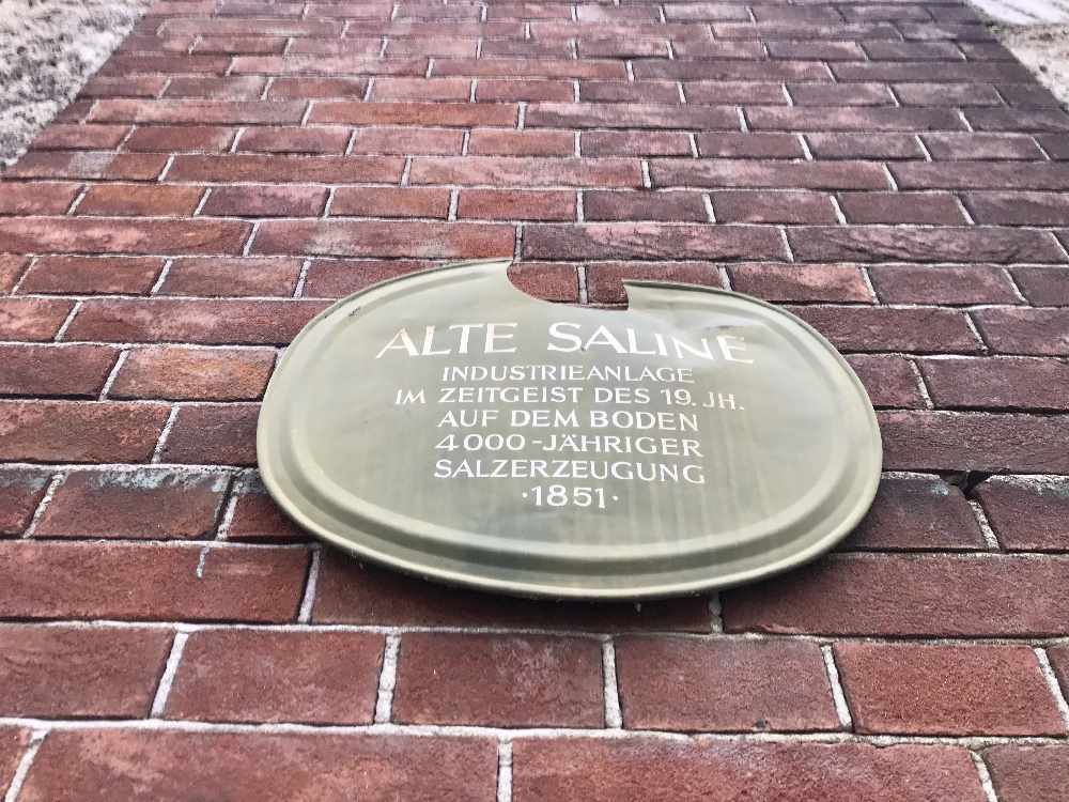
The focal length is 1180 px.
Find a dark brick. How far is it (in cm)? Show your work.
Position in the image: (278, 677)
Edges: (175, 679), (378, 671)
Size in the image = √((378 − 175)² + (679 − 671)²) = 203 px
True size ≈ 13.6 cm
Depth = focal length × true size ÷ size in the image = 1180 × 13.6 ÷ 203 = 79.1 cm
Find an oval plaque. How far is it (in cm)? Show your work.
Position in the image: (569, 436)
Edges: (261, 419), (877, 453)
Size in the image = √((877 − 261)² + (453 − 419)²) = 617 px
True size ≈ 46.0 cm
Depth = focal length × true size ÷ size in the image = 1180 × 46.0 ÷ 617 = 88.0 cm
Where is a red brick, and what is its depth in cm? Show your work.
Position in the image: (482, 608)
Edges: (319, 592), (710, 621)
Size in the image = √((710 − 319)² + (621 − 592)²) = 392 px
True size ≈ 27.3 cm
Depth = focal length × true size ÷ size in the image = 1180 × 27.3 ÷ 392 = 82.2 cm
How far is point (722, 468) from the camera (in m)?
0.857
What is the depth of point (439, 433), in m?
0.877
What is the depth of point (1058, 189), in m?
1.184
